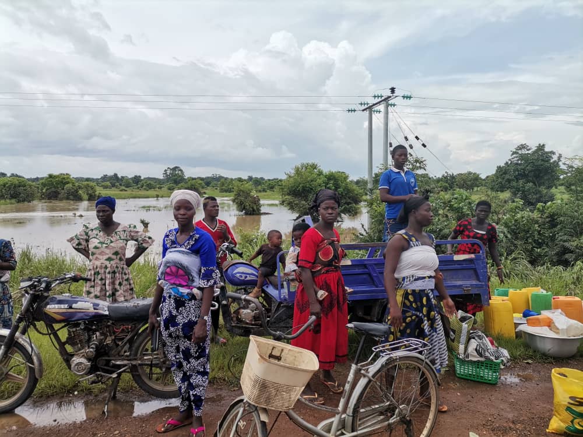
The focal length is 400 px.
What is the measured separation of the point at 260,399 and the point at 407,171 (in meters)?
3.63

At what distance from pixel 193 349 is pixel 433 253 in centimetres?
190

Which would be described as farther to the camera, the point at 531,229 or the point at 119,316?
the point at 531,229

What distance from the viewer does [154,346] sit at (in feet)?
11.0

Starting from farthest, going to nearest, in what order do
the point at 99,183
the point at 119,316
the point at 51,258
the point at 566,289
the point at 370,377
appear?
the point at 99,183 → the point at 51,258 → the point at 566,289 → the point at 119,316 → the point at 370,377

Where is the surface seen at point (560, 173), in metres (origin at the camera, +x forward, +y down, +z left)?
(14.05, -1.58, -9.43)

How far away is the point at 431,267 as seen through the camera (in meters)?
2.99

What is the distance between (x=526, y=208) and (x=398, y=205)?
7.58 metres

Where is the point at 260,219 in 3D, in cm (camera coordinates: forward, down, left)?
(2961, 6, 226)

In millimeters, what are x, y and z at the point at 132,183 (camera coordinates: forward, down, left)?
(60969, -5362, 24151)

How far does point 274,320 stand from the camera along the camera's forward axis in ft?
13.4

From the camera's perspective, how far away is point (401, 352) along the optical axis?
2.66 metres

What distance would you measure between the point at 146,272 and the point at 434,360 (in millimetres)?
6424

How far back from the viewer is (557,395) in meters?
2.97

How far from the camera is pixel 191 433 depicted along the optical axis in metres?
2.90

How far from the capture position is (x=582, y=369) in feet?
13.7

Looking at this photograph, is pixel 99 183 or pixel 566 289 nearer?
pixel 566 289

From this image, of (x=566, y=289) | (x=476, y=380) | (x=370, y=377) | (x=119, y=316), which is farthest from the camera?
(x=566, y=289)

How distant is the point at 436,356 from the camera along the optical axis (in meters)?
3.11

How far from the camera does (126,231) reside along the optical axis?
3.84 m

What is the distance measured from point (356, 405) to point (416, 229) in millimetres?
1327

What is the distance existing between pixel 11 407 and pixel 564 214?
11.1 meters

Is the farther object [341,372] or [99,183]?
[99,183]
